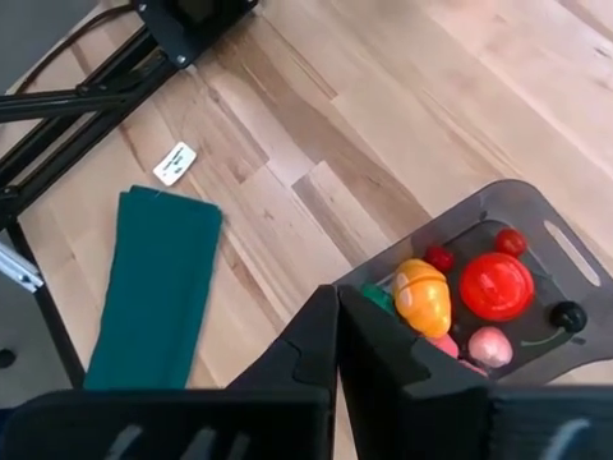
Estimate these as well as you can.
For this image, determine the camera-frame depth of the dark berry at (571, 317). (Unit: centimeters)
32.6 cm
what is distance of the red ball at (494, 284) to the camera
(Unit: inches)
12.7 in
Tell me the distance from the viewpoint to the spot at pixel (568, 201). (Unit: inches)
14.3 in
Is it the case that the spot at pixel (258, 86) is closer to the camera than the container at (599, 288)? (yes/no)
no
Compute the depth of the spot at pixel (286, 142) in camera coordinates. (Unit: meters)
0.452 m
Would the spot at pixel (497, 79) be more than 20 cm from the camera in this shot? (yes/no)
yes
